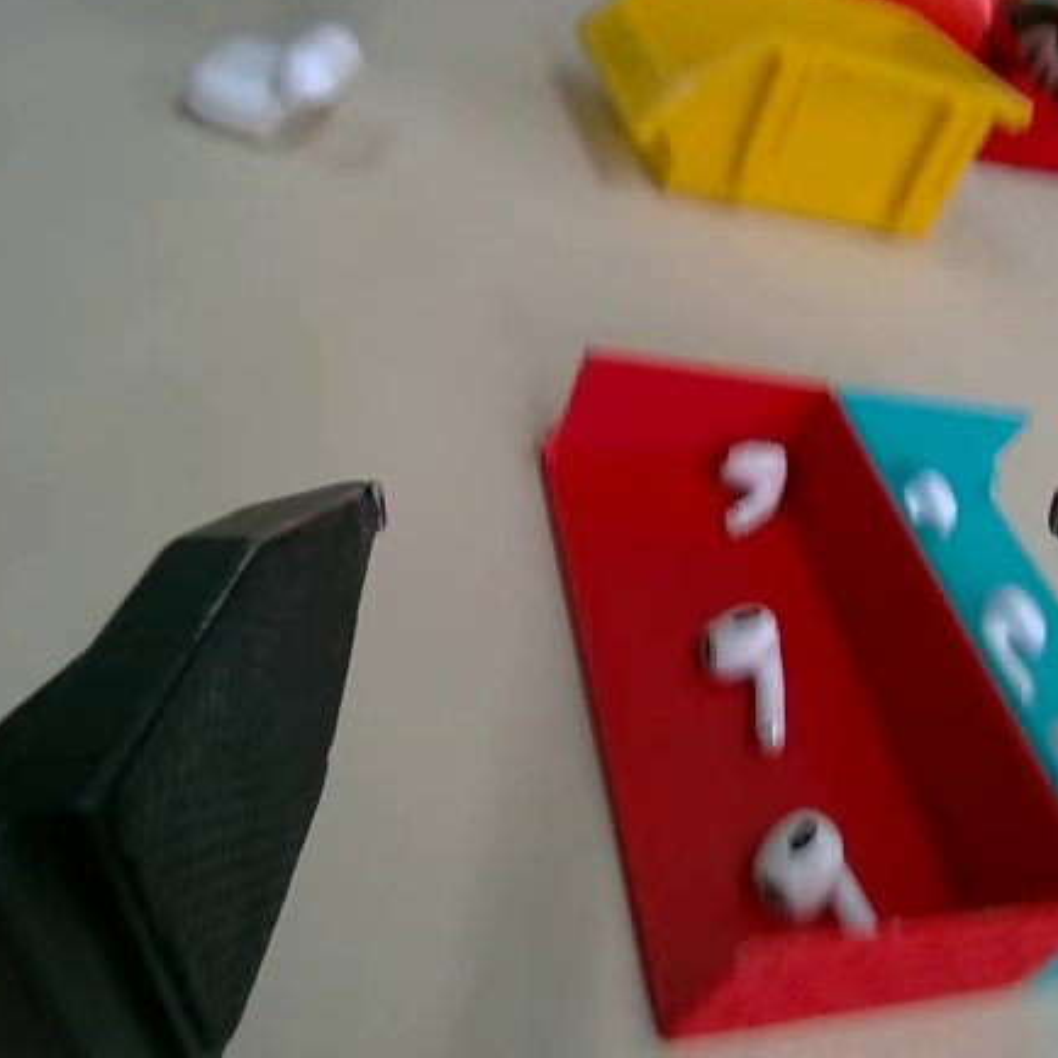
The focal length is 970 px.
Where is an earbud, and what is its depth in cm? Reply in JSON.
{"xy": [803, 876], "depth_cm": 19.8}
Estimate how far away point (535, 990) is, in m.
0.169
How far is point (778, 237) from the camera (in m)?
0.460
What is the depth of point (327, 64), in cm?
35.2
